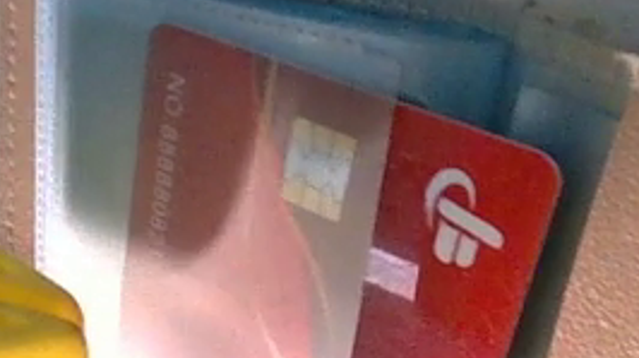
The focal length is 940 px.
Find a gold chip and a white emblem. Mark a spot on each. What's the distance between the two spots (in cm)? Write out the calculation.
Gold chip: at (320, 166), depth ~ 11.2 cm
White emblem: at (460, 210), depth ~ 10.2 cm
Offset across the image ~ 1.5 cm
Depth offset = 11.2 - 10.2 = 1.0 cm
Total distance = sqrt(offset across the image**2 + depth offset**2) = sqrt(1.5**2 + 1.0**2) = 1.8 cm
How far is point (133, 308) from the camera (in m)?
0.139
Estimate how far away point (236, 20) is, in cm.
11.4
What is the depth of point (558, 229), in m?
0.108
